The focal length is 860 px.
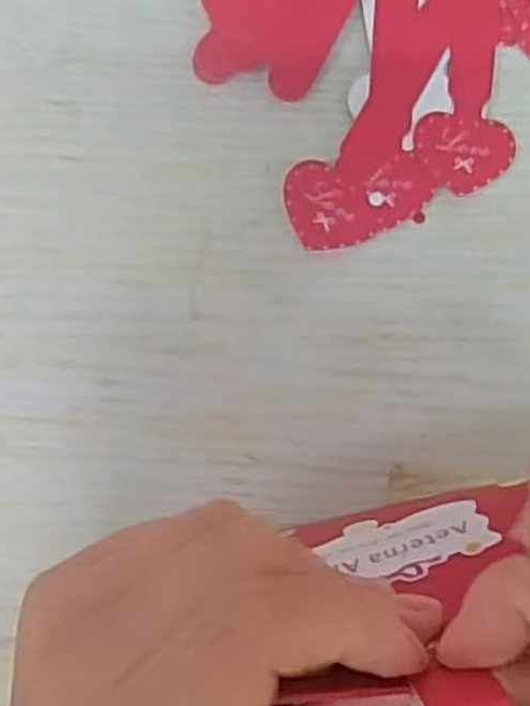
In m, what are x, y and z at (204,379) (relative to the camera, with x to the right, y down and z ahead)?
(-0.020, 0.009, 0.294)

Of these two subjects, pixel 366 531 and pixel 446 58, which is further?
pixel 446 58

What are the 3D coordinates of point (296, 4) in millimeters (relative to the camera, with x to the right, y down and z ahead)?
(12, -123, 314)

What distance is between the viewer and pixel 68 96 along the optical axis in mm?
317

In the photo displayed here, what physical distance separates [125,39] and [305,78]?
6.6cm

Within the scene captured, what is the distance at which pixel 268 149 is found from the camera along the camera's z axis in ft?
1.01

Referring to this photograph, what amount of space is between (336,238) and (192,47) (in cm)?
8.7

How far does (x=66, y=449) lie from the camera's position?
29.5cm

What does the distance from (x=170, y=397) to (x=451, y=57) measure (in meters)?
0.16

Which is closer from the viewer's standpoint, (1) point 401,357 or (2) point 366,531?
(2) point 366,531

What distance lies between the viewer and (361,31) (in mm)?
313

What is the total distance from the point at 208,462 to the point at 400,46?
0.16 m

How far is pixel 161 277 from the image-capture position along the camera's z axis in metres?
0.30

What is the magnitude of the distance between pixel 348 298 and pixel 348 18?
102 millimetres

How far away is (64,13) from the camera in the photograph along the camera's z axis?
0.32 metres

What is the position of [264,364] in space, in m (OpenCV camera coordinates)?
(0.000, 0.004, 0.295)

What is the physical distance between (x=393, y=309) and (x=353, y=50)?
0.312 ft

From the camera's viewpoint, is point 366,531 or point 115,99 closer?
point 366,531

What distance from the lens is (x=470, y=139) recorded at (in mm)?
303

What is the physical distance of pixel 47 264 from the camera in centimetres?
30.7

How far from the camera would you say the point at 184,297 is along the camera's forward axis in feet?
0.98
